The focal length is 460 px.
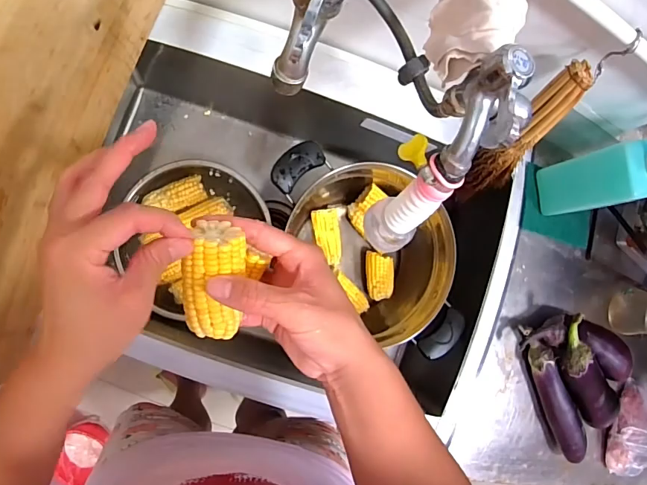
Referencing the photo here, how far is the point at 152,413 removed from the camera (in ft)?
2.254

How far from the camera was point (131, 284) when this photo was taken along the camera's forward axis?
0.763ft

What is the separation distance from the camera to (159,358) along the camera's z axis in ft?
1.718

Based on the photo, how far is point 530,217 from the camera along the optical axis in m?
0.646

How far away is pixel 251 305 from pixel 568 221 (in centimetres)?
60.2

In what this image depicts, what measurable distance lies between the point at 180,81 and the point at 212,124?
9.6cm

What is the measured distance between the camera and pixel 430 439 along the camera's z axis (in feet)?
1.037

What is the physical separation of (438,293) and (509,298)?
0.368 feet

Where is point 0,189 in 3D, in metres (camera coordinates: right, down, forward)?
(-0.289, -0.043, 0.337)

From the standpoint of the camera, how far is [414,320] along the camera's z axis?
66.7 centimetres

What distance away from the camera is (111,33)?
1.415 feet

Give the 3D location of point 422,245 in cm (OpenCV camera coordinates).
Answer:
(16.5, 0.7, 74.4)

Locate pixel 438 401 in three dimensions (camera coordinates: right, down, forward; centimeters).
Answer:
(17.3, 22.6, 61.6)

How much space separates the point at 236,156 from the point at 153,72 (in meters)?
0.212

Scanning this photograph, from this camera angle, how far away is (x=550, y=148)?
675 millimetres

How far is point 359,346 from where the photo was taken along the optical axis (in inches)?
11.56
